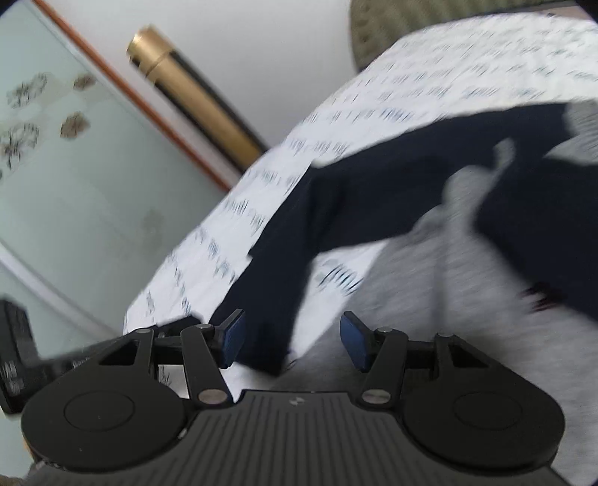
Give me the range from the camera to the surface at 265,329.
0.21 m.
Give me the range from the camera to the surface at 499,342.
0.10 m.
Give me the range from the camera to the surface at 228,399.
0.06 m.
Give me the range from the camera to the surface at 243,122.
0.82 m.
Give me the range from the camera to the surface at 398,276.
0.17 m.
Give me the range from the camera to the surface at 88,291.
0.64 m.
